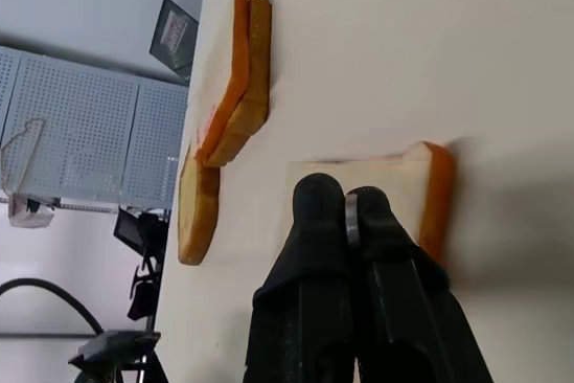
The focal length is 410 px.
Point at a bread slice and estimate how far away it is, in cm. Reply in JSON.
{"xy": [250, 115], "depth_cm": 29.7}
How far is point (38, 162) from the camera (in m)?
1.391
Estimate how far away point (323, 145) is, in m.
0.207
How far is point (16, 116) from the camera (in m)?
1.364
